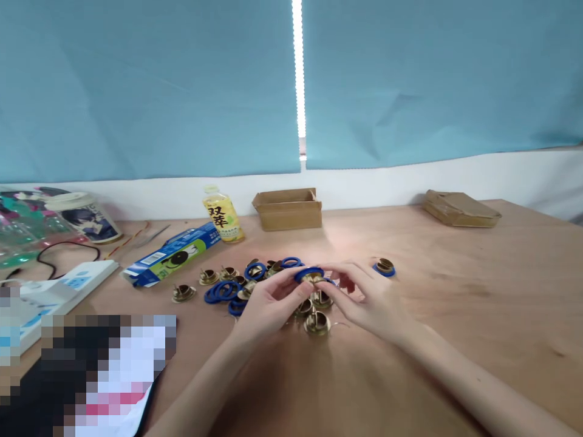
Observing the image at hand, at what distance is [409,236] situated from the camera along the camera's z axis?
476 mm

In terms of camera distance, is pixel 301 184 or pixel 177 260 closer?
pixel 177 260

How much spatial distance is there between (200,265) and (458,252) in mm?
604

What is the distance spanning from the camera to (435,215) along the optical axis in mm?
552

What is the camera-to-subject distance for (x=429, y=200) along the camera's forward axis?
1.878 feet

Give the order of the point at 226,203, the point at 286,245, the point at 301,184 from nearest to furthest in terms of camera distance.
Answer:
1. the point at 226,203
2. the point at 286,245
3. the point at 301,184

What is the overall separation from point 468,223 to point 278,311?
1.845 feet

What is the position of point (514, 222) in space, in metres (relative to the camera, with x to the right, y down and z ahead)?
(0.651, 0.016, 0.507)

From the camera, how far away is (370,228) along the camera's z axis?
1.727 ft

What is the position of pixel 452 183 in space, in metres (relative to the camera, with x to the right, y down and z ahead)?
(0.550, -0.161, 0.607)

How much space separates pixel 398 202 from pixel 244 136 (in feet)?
1.814

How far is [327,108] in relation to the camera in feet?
1.613

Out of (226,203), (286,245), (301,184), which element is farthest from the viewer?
(301,184)

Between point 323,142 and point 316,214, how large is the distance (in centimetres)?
27.6

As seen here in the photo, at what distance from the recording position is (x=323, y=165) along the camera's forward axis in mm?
582

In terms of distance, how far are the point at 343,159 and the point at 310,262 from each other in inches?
16.28

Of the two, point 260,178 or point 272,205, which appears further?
point 260,178

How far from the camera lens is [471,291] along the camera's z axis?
0.320 metres

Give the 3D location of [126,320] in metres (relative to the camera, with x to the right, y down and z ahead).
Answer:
(-0.297, 0.243, 0.372)

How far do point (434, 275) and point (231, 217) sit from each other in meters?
0.474

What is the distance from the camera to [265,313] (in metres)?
0.223

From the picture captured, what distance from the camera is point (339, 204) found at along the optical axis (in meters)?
0.642

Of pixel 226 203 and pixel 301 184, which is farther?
pixel 301 184
